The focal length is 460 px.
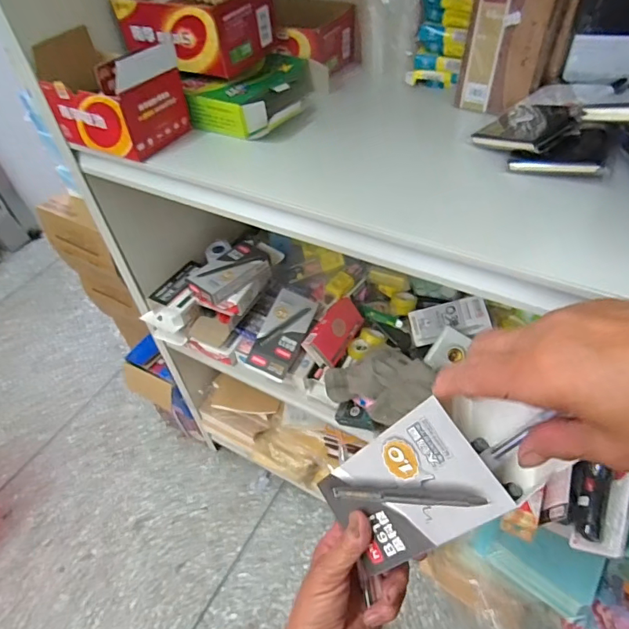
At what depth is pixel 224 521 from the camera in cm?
134.2

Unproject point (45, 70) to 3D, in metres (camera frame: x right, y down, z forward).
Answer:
(-0.370, -0.336, 0.635)

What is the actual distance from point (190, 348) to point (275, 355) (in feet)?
0.717

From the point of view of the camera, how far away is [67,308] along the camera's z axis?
199.0 centimetres

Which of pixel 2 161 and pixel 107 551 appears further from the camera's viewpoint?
pixel 2 161

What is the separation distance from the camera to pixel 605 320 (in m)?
0.205

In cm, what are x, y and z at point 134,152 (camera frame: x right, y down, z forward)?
(-24.8, -22.4, 63.7)

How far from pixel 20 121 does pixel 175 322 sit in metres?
1.870

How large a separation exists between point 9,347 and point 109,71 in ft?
5.462

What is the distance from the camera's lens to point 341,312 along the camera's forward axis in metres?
0.950

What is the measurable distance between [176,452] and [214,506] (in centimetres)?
23.9

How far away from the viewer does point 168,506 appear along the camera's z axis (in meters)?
1.388

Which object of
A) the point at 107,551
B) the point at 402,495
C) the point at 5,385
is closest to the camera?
the point at 402,495

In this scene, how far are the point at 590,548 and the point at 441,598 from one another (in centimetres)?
63.3

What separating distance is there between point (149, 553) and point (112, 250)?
91.6cm

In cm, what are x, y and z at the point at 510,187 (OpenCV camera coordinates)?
(25.7, -16.6, 60.4)

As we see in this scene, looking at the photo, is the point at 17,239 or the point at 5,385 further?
the point at 17,239

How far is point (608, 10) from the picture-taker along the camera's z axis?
2.100 ft

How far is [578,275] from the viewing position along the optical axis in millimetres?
511

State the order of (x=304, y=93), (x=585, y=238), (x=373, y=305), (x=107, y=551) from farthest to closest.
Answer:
(x=107, y=551) > (x=373, y=305) > (x=304, y=93) > (x=585, y=238)

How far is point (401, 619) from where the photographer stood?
1.171m

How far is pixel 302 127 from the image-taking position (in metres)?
0.739

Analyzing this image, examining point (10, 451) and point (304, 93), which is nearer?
point (304, 93)
